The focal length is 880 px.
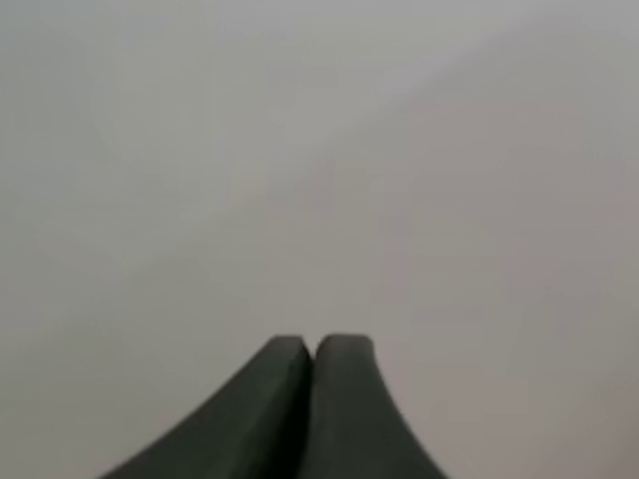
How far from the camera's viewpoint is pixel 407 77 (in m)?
0.408

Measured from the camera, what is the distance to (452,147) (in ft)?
1.422

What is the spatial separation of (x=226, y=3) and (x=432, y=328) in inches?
8.86

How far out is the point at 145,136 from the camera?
41.8cm

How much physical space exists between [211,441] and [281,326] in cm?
40.9

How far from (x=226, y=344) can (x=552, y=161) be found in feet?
0.668

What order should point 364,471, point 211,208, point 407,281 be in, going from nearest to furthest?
point 364,471 → point 211,208 → point 407,281

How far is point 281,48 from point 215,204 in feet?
0.298

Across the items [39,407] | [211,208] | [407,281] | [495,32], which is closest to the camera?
[495,32]

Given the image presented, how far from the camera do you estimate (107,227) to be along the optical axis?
447 millimetres

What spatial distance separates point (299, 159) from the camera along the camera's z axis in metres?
0.431

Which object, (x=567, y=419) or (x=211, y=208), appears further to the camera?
(x=567, y=419)

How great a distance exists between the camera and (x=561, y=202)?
45.9cm

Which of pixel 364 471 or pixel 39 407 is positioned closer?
pixel 364 471

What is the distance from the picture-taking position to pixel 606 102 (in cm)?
42.4

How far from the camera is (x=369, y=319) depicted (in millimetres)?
497

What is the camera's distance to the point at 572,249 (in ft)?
1.573

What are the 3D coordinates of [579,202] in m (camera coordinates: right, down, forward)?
(0.139, -0.020, 0.460)

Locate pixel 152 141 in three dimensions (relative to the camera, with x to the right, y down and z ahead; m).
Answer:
(-0.078, -0.047, 0.420)

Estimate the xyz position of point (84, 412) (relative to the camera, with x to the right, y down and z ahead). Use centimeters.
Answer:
(-13.0, 9.5, 52.2)

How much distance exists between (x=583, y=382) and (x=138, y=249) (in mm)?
282

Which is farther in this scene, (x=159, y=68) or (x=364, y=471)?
(x=159, y=68)

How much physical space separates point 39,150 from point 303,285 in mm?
151
